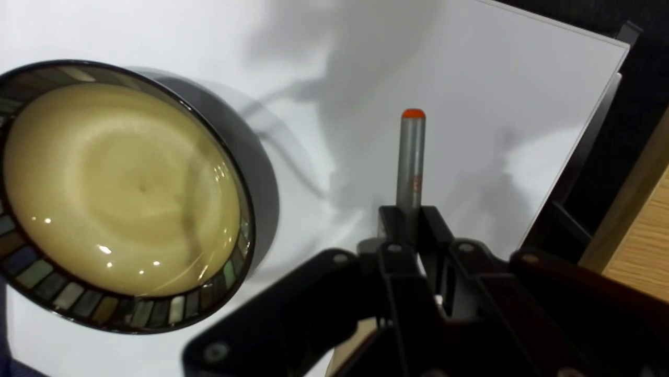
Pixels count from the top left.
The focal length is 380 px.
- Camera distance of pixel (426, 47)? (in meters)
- Approximately 0.262 m.
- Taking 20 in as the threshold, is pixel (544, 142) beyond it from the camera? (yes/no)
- no
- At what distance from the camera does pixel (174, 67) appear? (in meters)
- 0.270 m.
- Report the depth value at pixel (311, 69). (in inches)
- Around 10.6 in.
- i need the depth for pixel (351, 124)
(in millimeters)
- The depth is 285 mm.
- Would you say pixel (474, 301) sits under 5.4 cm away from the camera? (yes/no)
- no
